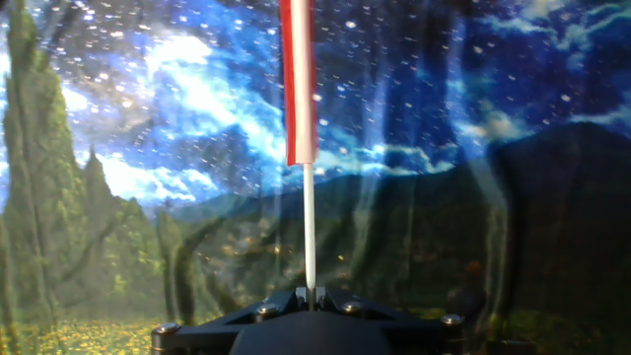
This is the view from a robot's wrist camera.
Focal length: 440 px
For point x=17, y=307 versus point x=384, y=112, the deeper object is point x=17, y=307.
